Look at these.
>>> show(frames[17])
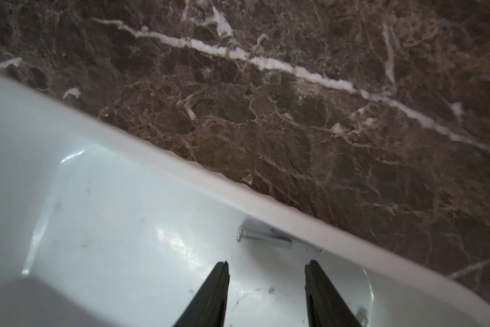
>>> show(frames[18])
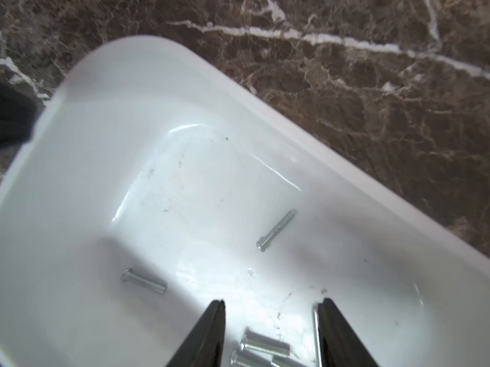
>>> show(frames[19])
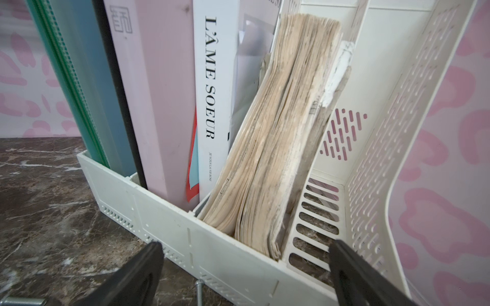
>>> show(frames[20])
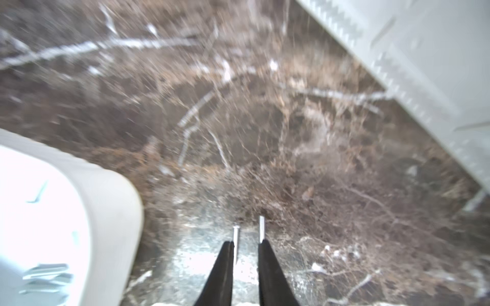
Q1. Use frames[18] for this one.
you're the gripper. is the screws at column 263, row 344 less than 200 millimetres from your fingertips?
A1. yes

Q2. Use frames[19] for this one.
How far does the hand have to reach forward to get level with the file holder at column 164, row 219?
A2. 56 millimetres

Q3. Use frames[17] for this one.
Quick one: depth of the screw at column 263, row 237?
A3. 116 millimetres

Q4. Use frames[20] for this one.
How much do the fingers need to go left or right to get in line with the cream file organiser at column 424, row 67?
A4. 115 millimetres to the right

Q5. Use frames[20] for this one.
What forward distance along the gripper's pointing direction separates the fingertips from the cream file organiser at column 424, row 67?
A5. 60 millimetres

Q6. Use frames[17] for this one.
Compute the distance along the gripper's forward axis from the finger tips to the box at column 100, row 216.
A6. 32 millimetres

